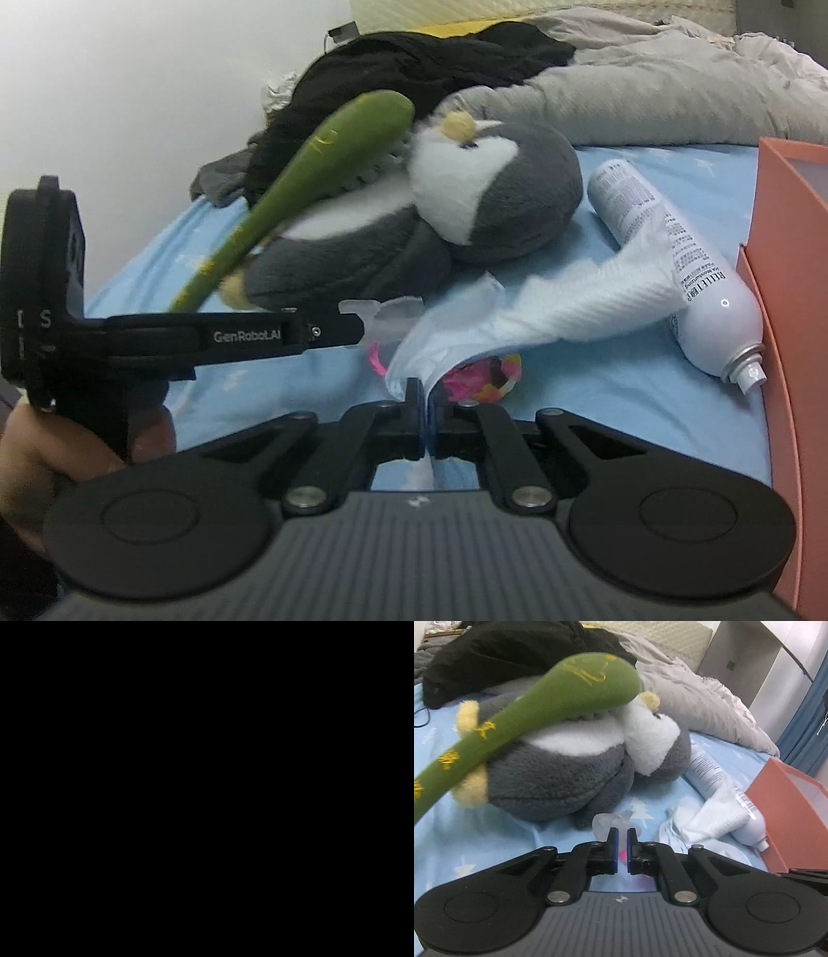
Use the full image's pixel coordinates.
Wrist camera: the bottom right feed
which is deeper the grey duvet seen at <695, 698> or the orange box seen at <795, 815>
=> the grey duvet
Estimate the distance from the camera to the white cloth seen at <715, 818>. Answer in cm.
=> roughly 23.5 centimeters
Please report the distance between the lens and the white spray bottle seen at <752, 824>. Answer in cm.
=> roughly 27.0 centimeters
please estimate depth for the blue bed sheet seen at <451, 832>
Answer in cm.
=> roughly 15.6 centimeters
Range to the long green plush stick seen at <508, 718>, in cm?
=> roughly 14.6 centimeters
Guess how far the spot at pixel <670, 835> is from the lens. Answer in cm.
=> roughly 22.6 centimeters
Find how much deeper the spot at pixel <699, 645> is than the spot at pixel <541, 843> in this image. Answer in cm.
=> roughly 131.2 centimeters
